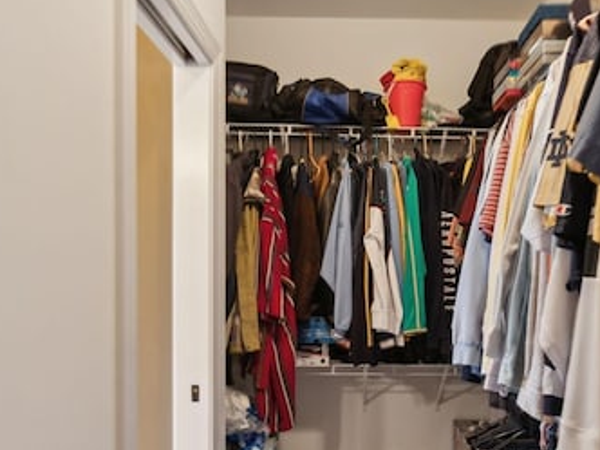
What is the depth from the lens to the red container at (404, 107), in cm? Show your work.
Edge pixels: (406, 79), (406, 129)
Real size across the line of sight ≈ 23.2 cm
Size in the image = 129 − 79 = 50 px
Focal length ≈ 470 px
Distance from the camera = focal length × real size / size in the image = 470 × 23.2 / 50 = 218.1 cm
